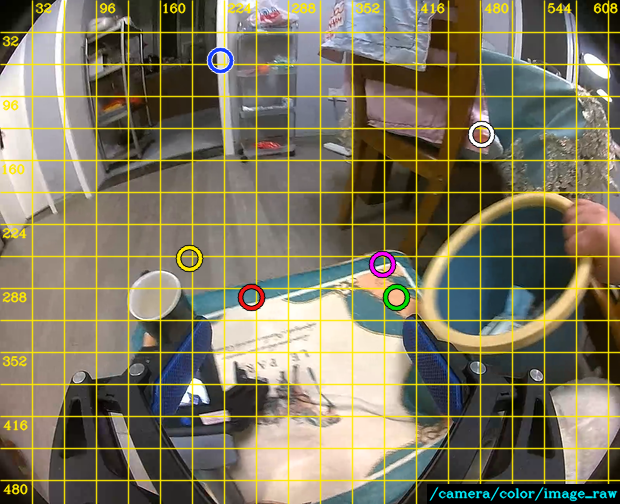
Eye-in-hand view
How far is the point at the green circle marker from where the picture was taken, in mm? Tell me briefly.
404 millimeters or so.
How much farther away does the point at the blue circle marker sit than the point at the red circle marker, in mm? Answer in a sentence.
It's 584 millimeters deeper.
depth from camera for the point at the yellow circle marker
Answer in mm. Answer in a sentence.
That's 771 millimeters.
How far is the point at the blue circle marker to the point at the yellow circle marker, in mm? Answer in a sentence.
It comes to 1162 millimeters.
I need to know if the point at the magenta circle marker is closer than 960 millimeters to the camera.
Yes
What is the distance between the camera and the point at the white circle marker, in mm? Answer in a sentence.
It's roughly 333 millimeters from the lens.
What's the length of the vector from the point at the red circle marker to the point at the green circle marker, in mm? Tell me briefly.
About 256 millimeters apart.
